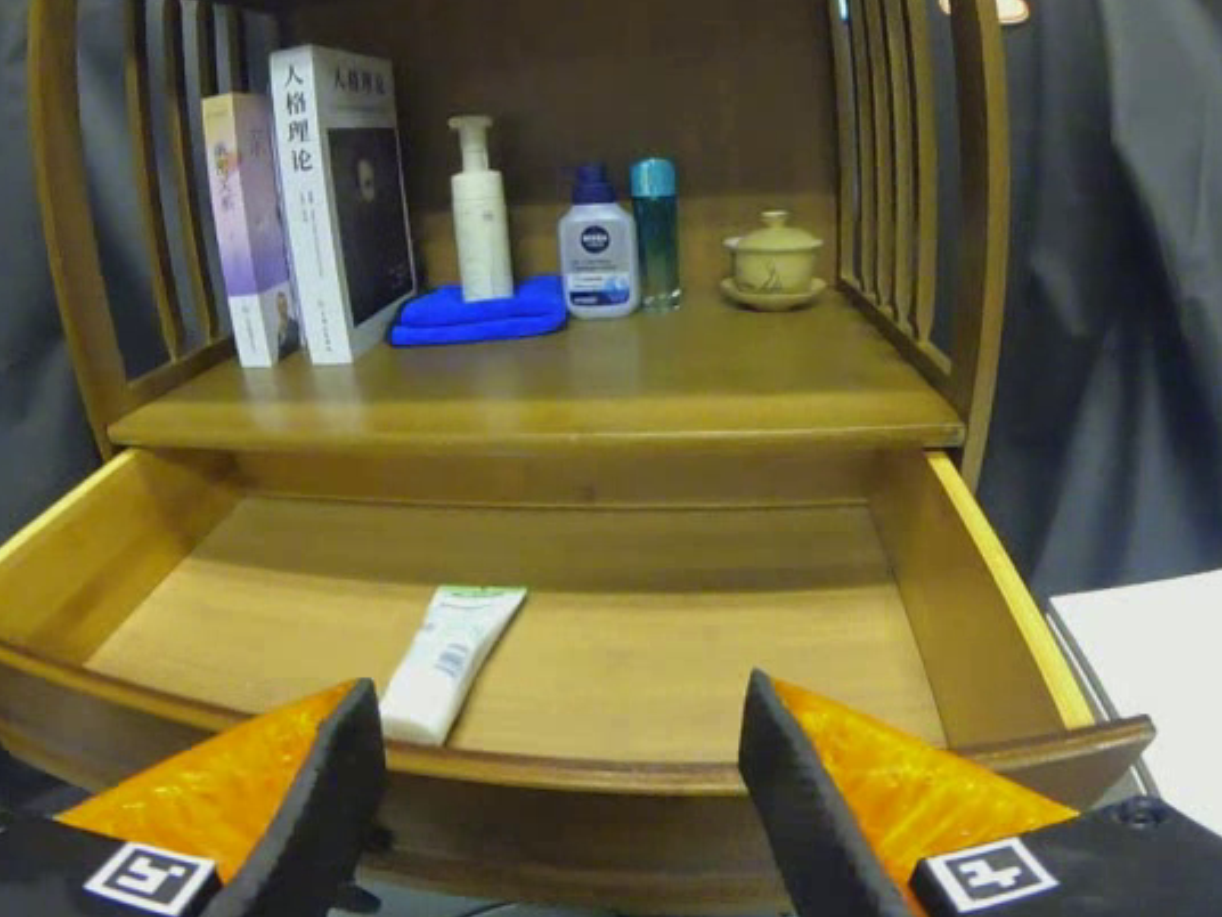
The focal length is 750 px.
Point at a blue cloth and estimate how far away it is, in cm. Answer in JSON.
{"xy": [450, 318], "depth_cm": 54.5}
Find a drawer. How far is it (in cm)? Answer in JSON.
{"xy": [217, 587], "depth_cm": 43.5}
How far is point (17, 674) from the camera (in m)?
0.209
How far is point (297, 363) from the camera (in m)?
0.525
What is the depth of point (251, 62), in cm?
58.8
